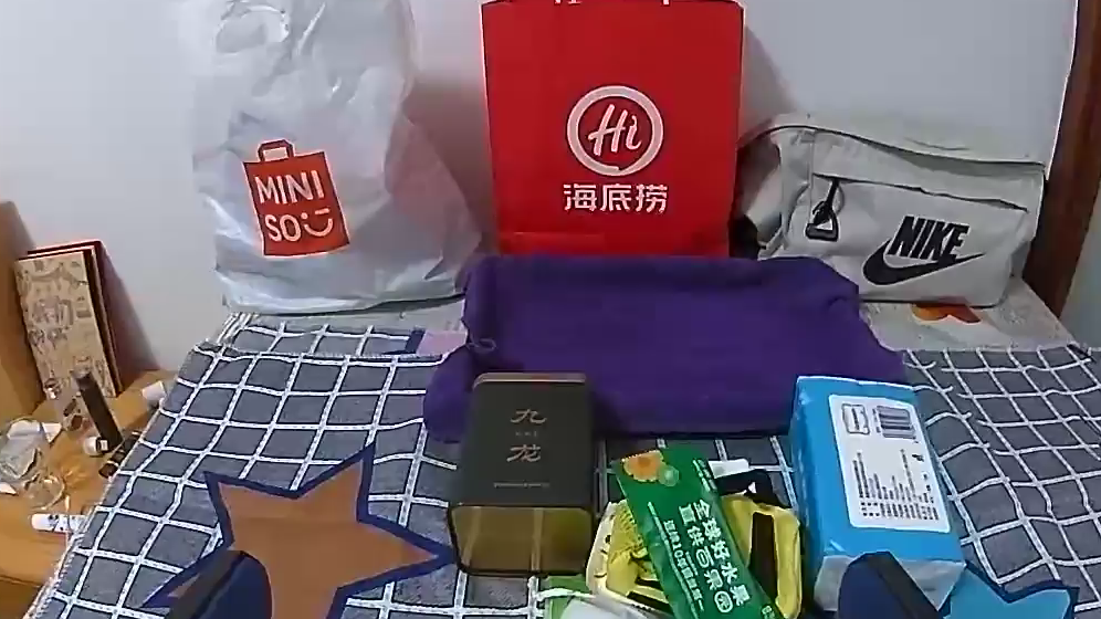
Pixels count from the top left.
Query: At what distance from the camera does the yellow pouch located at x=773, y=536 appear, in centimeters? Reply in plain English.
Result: Relative to the camera, the yellow pouch located at x=773, y=536 sits at a depth of 34.5 cm.
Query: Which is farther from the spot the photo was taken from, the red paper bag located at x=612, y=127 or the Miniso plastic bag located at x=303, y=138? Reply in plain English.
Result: For the red paper bag located at x=612, y=127 versus the Miniso plastic bag located at x=303, y=138, the deeper object is the red paper bag.
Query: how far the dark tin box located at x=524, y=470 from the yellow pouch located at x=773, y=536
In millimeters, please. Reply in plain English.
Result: The 3D distance between the dark tin box located at x=524, y=470 and the yellow pouch located at x=773, y=536 comes to 142 mm.
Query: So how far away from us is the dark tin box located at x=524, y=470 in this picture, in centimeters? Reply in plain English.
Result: Along the camera's viewing axis, the dark tin box located at x=524, y=470 is 37.7 cm out.
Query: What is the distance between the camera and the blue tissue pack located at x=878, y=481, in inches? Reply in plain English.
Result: From the viewpoint of this photo, the blue tissue pack located at x=878, y=481 is 14.4 in away.
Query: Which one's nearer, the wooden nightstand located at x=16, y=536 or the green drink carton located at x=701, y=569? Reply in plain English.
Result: The nearer to the camera, of the wooden nightstand located at x=16, y=536 and the green drink carton located at x=701, y=569, is the green drink carton.
